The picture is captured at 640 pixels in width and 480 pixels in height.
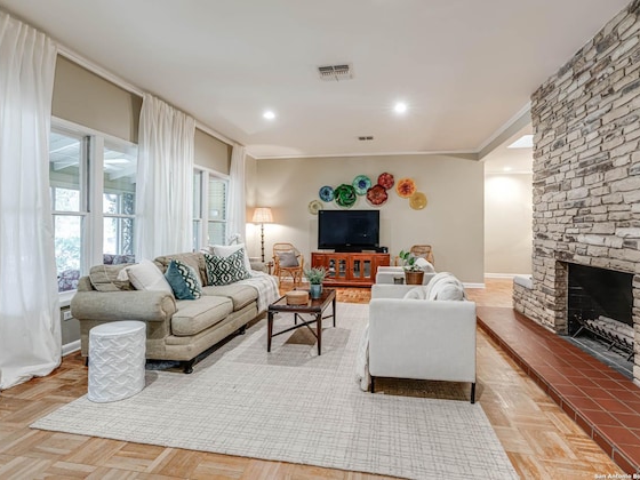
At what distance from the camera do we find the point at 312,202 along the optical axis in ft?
23.4

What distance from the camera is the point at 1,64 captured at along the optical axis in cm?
253

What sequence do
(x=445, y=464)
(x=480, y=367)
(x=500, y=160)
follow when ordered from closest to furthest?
(x=445, y=464) < (x=480, y=367) < (x=500, y=160)

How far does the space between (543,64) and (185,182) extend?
424 centimetres

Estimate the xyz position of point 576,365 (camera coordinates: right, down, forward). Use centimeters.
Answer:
(199, 97, 263)

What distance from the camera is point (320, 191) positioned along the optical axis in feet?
23.3

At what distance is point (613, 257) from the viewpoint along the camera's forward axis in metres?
2.53

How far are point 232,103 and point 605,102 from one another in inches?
146

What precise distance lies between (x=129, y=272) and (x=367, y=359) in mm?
2029

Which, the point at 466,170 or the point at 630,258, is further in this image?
the point at 466,170

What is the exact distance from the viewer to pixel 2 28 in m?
2.51

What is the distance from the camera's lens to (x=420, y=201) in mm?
6717

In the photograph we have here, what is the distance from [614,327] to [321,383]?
2645 mm

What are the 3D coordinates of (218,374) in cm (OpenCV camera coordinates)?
(-79, 105, 270)

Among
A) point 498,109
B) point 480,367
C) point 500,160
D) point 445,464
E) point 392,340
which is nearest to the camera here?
point 445,464

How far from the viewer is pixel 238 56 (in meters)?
3.07

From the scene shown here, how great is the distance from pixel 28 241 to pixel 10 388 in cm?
106

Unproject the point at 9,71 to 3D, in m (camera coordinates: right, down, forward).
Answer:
(-2.28, -1.24, 2.57)

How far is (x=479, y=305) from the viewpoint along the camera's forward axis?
486cm

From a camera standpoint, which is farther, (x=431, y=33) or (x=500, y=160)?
(x=500, y=160)

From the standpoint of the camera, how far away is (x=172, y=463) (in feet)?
5.53

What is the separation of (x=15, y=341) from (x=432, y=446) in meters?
3.00

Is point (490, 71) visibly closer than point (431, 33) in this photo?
No
